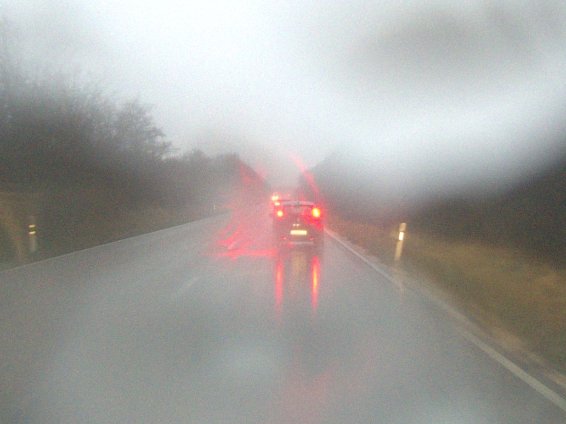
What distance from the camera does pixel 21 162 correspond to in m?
27.9

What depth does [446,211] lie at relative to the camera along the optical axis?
31.4m

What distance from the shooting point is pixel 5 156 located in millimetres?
27114

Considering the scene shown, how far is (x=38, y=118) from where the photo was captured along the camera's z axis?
3430 cm

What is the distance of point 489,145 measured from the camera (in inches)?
1170

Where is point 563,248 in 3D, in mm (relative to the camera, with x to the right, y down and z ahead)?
(7635, 939, 20055)

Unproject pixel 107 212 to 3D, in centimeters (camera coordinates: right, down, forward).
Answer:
(-968, 1, 4123)

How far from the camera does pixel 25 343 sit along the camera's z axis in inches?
306

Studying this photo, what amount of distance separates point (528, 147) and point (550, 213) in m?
2.50

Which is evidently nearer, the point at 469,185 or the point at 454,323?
the point at 454,323

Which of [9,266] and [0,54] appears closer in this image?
[9,266]

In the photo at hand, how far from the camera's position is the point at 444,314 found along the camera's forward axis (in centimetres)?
1002

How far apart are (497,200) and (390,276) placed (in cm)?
784

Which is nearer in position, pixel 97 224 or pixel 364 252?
pixel 364 252

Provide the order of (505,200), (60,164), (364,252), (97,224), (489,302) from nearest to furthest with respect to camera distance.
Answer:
(489,302) < (364,252) < (505,200) < (60,164) < (97,224)

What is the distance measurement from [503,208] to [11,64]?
19749 mm

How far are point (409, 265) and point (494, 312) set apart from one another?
7.06 meters

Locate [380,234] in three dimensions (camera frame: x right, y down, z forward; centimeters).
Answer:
(248, 54, 1879)

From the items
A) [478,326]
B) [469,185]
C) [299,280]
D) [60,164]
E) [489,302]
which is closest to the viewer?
[478,326]

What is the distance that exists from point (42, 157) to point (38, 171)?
61 centimetres

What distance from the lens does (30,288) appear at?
11725mm

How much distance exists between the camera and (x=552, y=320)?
8.90m

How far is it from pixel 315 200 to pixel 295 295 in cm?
286
